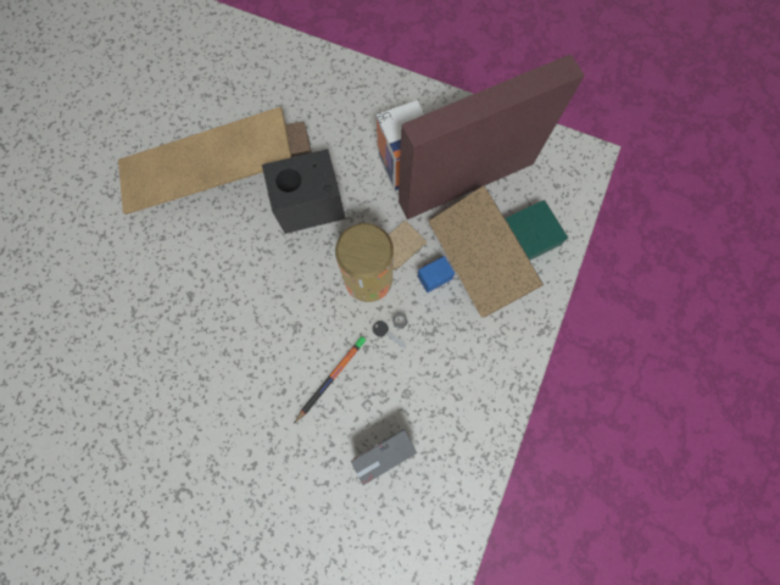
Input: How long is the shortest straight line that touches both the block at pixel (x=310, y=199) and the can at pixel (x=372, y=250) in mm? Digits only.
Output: 61
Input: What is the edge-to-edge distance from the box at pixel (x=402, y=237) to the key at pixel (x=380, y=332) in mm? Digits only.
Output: 72
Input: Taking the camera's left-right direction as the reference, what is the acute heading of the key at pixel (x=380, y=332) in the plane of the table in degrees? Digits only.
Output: 37
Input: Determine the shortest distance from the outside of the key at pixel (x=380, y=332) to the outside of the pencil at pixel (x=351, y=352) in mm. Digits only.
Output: 13
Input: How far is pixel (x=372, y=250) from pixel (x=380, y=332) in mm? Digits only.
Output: 139
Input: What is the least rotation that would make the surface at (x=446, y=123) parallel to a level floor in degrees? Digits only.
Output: 0
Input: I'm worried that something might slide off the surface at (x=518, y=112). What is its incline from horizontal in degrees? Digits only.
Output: 90
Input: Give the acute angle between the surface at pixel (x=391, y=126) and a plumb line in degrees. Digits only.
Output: 90
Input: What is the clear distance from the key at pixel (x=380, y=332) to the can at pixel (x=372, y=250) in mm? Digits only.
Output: 26
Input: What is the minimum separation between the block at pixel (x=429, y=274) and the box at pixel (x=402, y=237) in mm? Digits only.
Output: 25
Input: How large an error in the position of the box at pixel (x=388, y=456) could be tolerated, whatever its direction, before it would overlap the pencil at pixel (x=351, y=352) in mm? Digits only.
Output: 80
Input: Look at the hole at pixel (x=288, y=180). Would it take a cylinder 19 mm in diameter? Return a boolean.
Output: true
